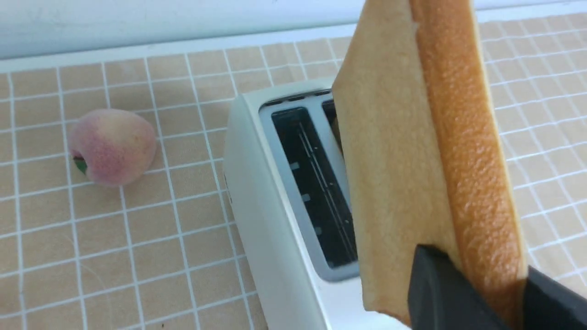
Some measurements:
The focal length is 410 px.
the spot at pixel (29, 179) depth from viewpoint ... 40 centimeters
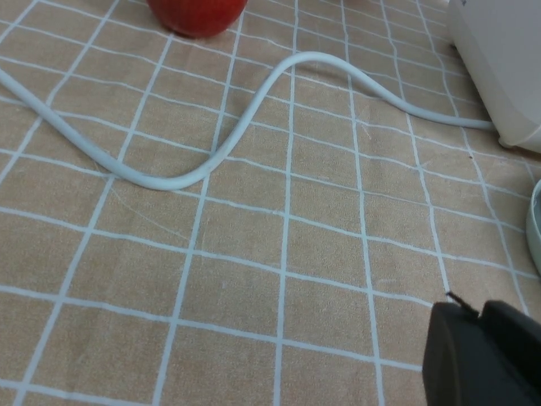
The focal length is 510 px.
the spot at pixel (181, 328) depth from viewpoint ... 21 centimeters
